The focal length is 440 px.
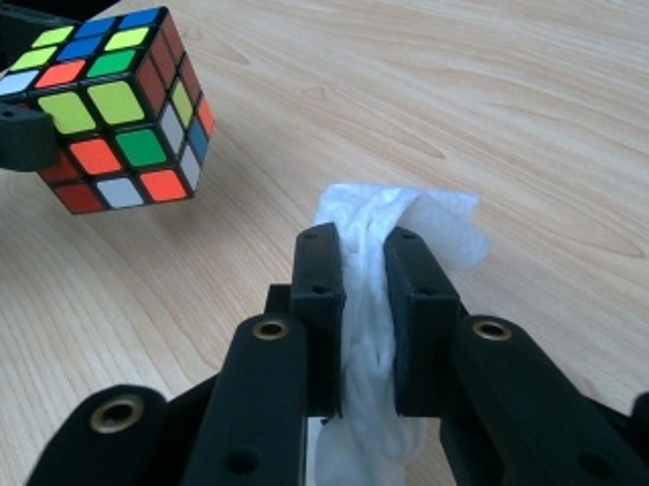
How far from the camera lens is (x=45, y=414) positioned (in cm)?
19.4

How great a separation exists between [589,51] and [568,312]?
0.170 m

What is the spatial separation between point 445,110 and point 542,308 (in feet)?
0.422

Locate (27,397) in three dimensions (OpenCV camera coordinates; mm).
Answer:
(-140, 73, 202)

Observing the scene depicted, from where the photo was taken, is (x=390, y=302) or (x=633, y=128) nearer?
(x=390, y=302)

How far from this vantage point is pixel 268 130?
0.276m

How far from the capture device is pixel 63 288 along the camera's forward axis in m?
0.236

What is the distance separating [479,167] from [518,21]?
5.15 inches

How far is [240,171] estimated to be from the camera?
261 mm

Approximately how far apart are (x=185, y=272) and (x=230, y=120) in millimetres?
118

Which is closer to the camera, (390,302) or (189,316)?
(390,302)

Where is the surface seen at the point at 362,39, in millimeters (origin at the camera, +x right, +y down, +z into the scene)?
(26, -145, 314)

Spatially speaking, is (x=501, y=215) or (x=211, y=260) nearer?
(x=501, y=215)

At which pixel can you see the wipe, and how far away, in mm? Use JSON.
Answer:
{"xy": [390, 217], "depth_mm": 105}

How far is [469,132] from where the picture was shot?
9.41 inches

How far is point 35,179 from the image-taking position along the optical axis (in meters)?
0.303

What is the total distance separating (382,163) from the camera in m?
0.240

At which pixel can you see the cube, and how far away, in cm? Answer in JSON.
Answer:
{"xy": [110, 108], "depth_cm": 14.4}

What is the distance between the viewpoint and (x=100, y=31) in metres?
0.165
